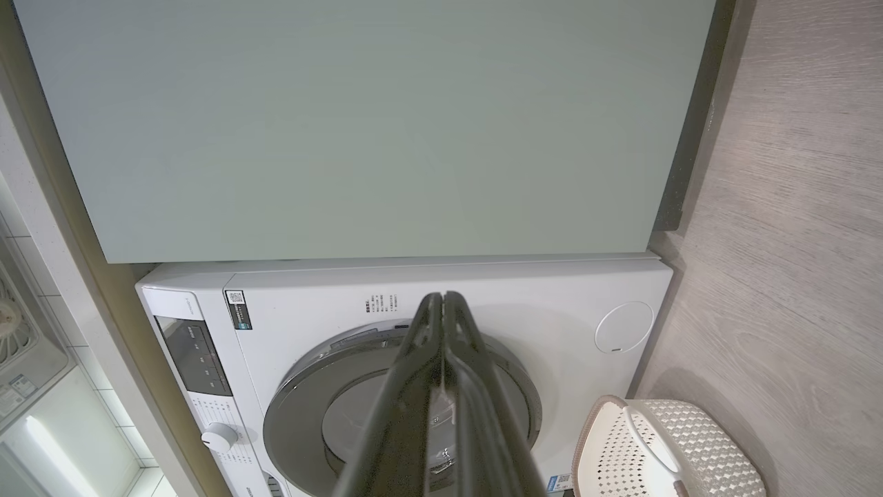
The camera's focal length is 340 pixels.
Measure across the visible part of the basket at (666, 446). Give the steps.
True span ≈ 26.3 cm
Endpoints: (577, 446), (737, 446)
Span in pixels = 737 - 577 = 160 px
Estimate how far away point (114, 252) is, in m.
0.44
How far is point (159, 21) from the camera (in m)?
0.34
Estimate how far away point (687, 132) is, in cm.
49.9
